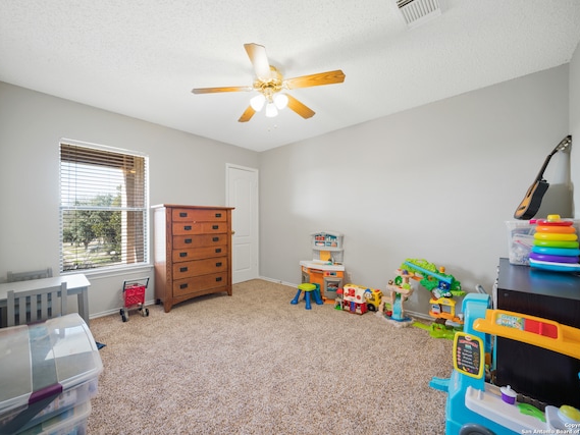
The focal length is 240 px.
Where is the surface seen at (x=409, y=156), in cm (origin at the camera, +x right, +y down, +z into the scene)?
(139, -72, 294)

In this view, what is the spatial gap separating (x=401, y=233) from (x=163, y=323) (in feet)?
9.45

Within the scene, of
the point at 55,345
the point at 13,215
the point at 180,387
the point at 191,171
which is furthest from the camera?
the point at 191,171

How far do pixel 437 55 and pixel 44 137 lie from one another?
3.73m

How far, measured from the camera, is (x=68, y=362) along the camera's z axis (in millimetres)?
1200

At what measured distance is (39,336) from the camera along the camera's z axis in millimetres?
1419

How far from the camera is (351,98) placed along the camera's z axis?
2.64 m

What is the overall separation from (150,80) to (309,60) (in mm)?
1470

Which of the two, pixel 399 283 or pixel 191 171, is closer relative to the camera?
pixel 399 283

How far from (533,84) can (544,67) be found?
125 mm

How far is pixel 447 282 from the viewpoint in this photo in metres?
2.48

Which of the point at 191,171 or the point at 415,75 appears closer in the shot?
the point at 415,75

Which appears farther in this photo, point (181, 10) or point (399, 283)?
point (399, 283)

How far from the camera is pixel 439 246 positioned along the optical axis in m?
2.73

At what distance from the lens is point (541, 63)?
6.93 feet

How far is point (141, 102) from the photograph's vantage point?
262 centimetres

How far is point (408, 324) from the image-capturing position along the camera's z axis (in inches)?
102

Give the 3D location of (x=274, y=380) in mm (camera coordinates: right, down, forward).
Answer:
(-112, 1127, 1686)

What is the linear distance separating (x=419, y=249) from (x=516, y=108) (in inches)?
62.4

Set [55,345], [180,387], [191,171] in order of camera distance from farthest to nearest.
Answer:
[191,171] → [180,387] → [55,345]

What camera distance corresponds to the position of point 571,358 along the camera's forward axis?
108 cm

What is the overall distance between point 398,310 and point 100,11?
3463 mm

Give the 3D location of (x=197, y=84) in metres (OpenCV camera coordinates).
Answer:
(-0.89, -1.26, 2.28)
